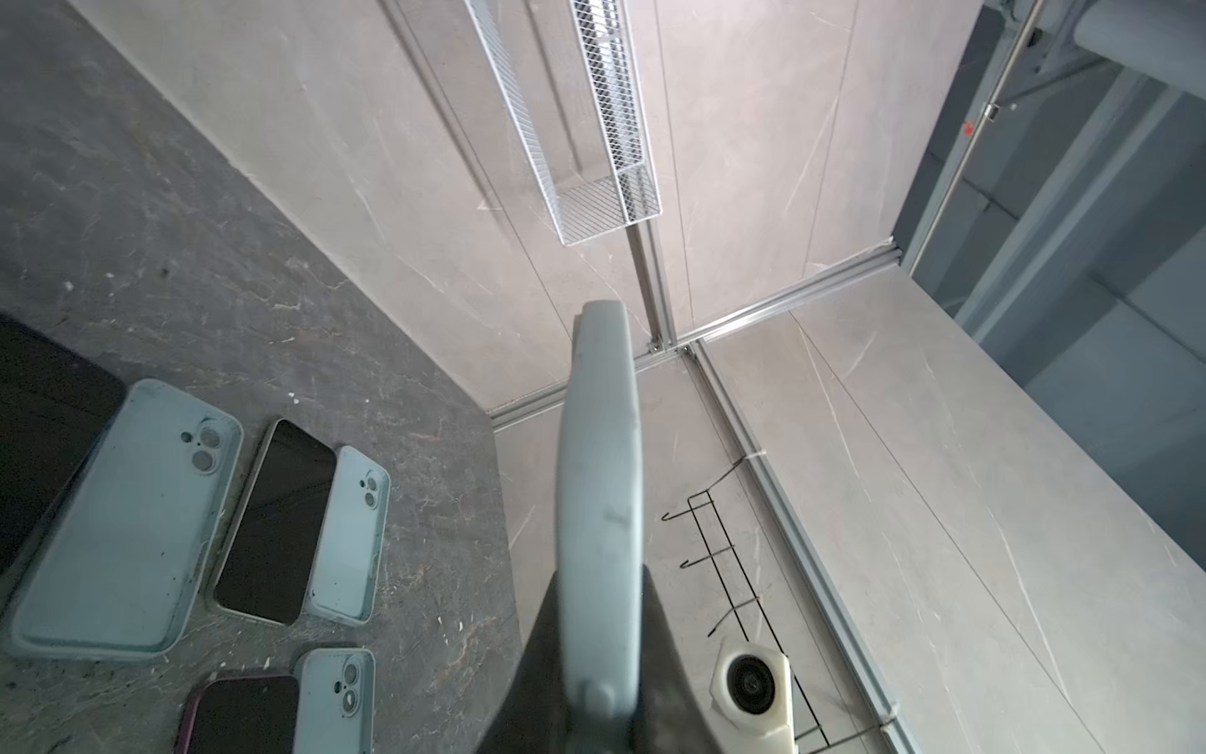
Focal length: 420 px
[request] Which is closer to the camera if you compare the phone near 261,577 and the pale blue case near 102,603?
[reply] The pale blue case.
[request] open gripper how much for the phone near 261,577? [centimetres] Spell it out.
[reply] Seven centimetres.
